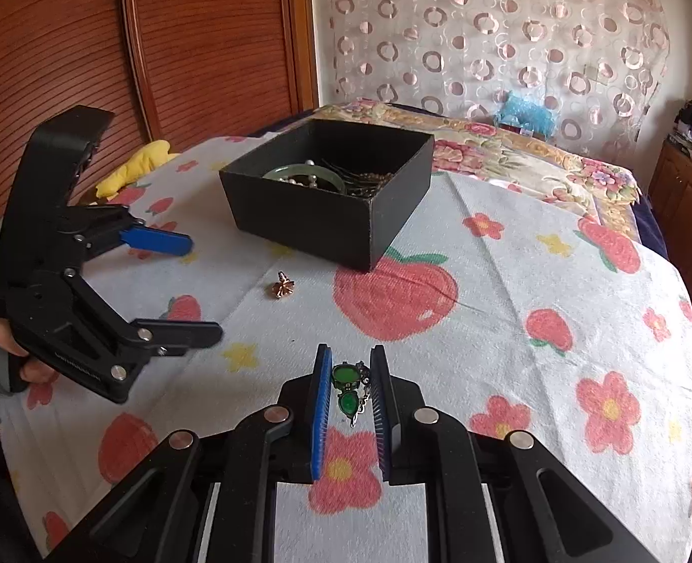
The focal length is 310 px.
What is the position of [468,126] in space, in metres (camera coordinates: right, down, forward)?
(0.529, -0.668, 1.145)

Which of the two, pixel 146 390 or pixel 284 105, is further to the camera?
pixel 284 105

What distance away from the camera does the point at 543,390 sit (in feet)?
0.447

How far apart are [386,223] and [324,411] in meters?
0.140

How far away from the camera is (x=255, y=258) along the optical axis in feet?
0.737

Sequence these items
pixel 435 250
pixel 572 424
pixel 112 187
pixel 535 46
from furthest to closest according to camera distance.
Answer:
pixel 535 46
pixel 112 187
pixel 435 250
pixel 572 424

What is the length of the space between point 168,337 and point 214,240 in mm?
124

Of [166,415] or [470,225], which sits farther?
[470,225]

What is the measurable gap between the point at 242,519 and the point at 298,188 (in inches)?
6.77

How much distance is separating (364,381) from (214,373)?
89mm

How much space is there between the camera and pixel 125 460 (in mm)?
118

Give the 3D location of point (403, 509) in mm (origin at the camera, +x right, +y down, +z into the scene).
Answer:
(25, 99, 106)

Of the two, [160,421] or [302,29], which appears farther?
[302,29]

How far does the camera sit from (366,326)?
0.176 metres

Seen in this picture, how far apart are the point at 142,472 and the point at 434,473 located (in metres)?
0.070

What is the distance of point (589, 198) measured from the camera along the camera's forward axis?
0.780m

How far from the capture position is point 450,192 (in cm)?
27.2

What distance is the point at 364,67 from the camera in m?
1.798

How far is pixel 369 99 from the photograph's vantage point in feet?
6.407

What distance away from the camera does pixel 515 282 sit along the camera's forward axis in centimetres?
19.1

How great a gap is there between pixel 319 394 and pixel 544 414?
0.401ft

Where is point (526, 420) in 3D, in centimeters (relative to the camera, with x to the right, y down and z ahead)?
(9.1, 7.1, 12.6)

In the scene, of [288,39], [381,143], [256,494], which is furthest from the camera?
[288,39]
